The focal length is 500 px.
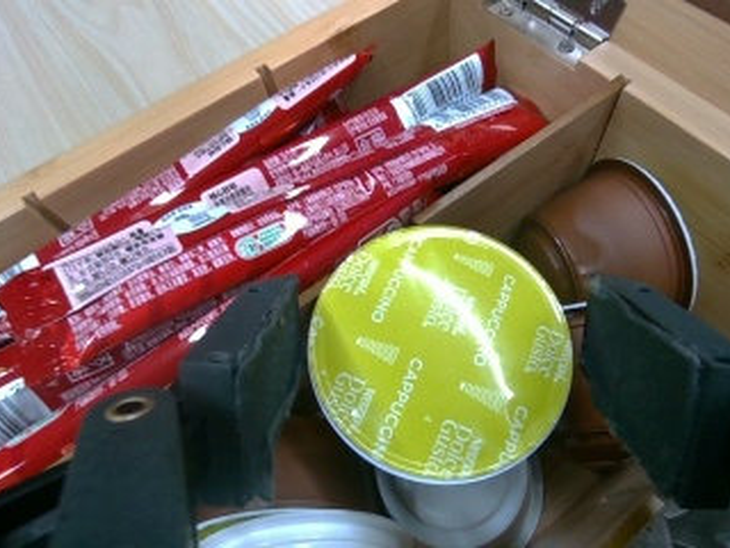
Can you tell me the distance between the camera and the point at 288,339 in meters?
0.08

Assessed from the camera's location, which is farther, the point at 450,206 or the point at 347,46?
the point at 347,46

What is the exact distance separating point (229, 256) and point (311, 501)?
2.19 inches

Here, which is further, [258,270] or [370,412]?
[258,270]

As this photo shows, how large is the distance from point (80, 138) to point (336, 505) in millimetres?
227

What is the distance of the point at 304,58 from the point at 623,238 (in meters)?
0.10

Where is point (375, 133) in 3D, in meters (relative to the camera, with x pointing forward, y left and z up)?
(0.139, -0.003, 0.039)

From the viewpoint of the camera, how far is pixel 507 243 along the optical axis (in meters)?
0.15

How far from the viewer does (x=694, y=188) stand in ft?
0.39

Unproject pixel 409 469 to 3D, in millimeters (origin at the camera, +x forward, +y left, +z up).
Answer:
(80, -7, -32)

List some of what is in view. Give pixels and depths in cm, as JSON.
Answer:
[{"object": "yellow capsule", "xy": [441, 348], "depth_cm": 9.7}]

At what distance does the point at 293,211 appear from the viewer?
118 millimetres

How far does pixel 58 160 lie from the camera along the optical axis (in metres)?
0.14

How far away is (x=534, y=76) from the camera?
0.14m

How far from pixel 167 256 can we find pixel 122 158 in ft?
0.14

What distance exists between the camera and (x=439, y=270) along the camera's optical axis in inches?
4.10

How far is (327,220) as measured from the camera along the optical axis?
118 mm

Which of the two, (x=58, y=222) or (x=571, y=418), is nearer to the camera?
(x=571, y=418)
